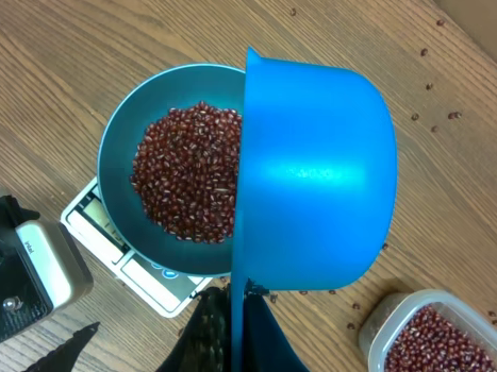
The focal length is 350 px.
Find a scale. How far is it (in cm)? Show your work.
Position in the image: (166, 288)
Opposite edges: (73, 199), (189, 300)
Size in pixels = √((189 - 73)² + (300 - 199)²) = 154 px
Actual size ≈ 15.2 cm
Depth = focal length × actual size / size in pixels = 350 × 15.2 / 154 = 34.5 cm
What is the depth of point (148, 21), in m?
0.371
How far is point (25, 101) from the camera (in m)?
0.350
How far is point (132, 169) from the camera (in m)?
0.310
